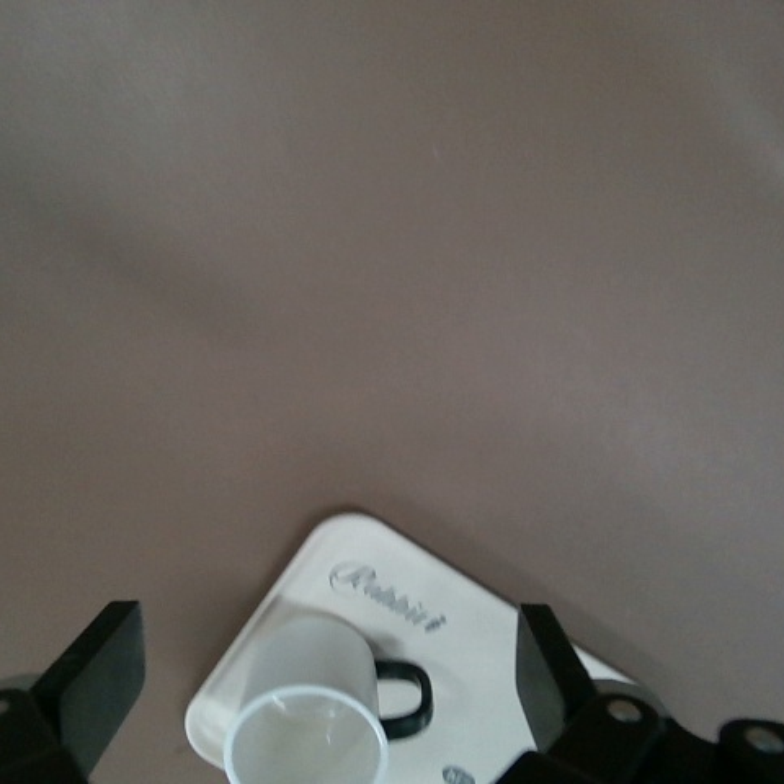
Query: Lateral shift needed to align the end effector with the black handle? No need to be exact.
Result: Right 31 millimetres
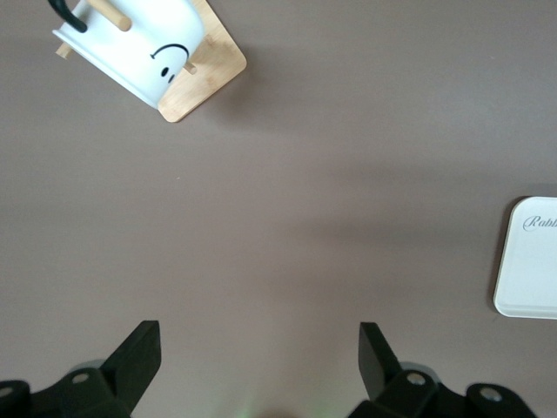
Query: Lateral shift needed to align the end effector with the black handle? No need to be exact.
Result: Left 142 millimetres
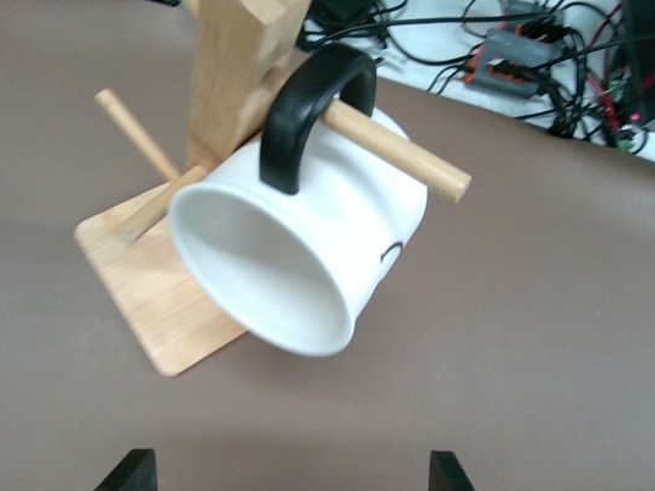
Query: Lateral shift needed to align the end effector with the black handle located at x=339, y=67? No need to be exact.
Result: Right 16 millimetres
